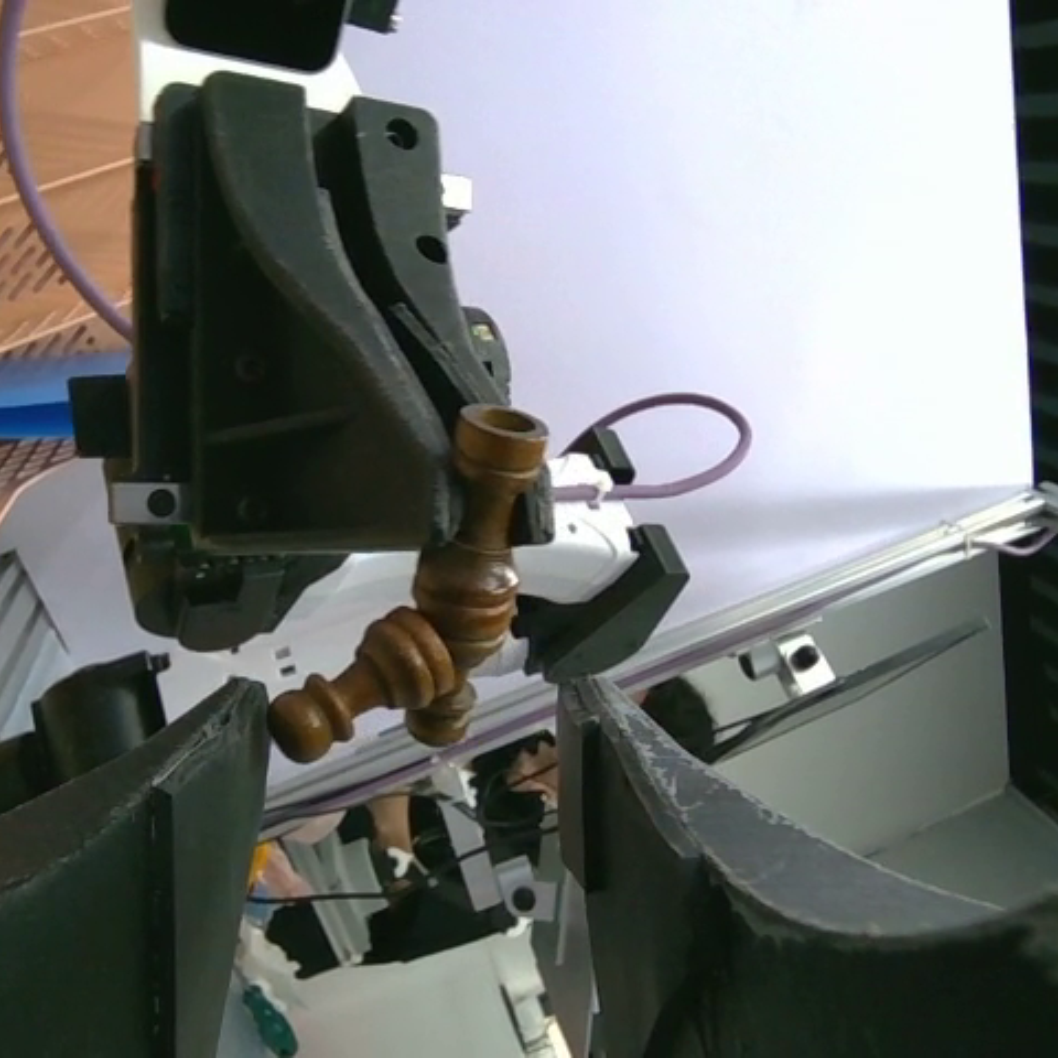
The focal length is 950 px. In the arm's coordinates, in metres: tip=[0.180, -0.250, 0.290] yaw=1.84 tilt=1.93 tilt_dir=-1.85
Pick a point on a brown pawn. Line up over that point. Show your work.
Brown pawn: at (400, 673)
Where the gripper would land: (425, 698)
Offset right in the picture ≈ -0.005 m
Offset up in the picture ≈ -0.006 m (as if seen from straight overhead; perspective puts the point's pixel above the landing spot)
Picture right, in the arm's axes = (cos(yaw), sin(yaw)) = (cos(1.84), sin(1.84)) = (-0.266, 0.964)
Picture up, in the arm's axes = (-sin(yaw), cos(yaw)) = (-0.964, -0.266)
Move = offset right × picture right + offset up × picture up = -0.005 × (-0.266, 0.964) + (-0.006) × (-0.964, -0.266) = (0.007, -0.003) m
New position = tip + move = (0.180, -0.250) + (0.007, -0.003) = (0.187, -0.253) m
Length of the move = √(0.007² + (-0.003)²) = 0.008 m
Already lined up (within 0.02 m)? 0.008 < 0.02, so yes
